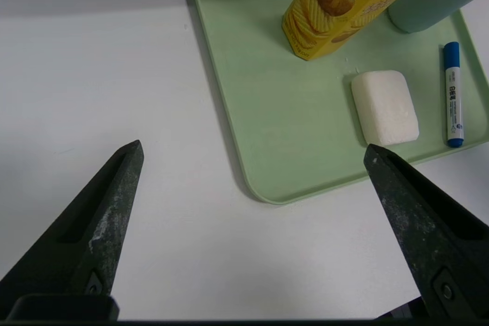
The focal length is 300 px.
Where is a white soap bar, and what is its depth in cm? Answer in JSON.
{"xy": [385, 109], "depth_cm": 32.3}
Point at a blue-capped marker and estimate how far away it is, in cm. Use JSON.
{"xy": [455, 130], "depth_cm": 36.7}
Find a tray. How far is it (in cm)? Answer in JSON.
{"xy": [286, 93], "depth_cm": 32.3}
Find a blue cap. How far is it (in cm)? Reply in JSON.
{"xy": [451, 48], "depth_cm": 39.4}
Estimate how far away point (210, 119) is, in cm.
29.6
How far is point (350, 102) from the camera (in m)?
0.34
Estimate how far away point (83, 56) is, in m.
0.27
